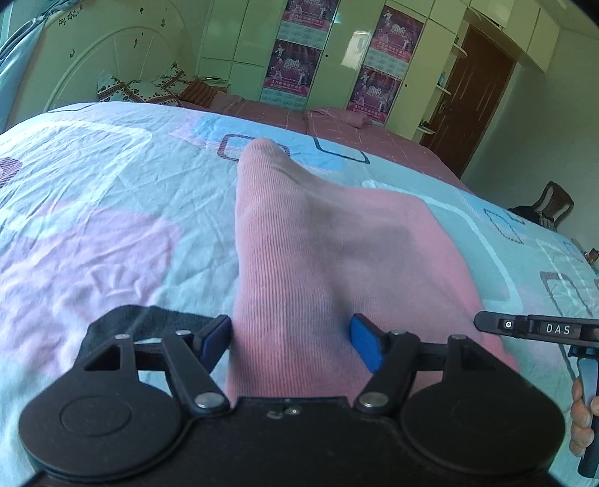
From the viewpoint of this photo, the surface at (316, 93) is 2.08 meters away.
Of the surface at (490, 136) and the surface at (68, 265), the one nearer the lens is the surface at (68, 265).
From the look of it, the surface at (499, 103) is 2.36 meters from the camera.
From the look of it, the surface at (177, 178) is 0.29 meters from the camera.
The distance between the lens and the surface at (195, 87) is 1.26 meters.
A straight line from the surface at (376, 219) to the surface at (195, 87) would be 1.47 meters long.
The estimated depth of the surface at (376, 219) from the camera is 0.26 meters.
